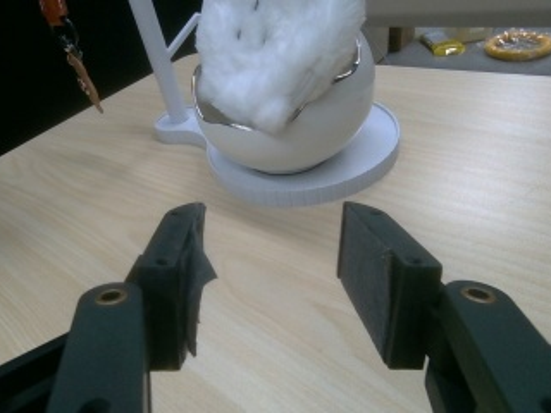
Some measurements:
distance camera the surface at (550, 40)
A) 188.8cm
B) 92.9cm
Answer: A
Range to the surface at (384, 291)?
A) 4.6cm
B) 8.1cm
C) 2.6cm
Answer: B
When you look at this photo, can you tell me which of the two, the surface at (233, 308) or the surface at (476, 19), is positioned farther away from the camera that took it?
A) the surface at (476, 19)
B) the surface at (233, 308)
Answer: A
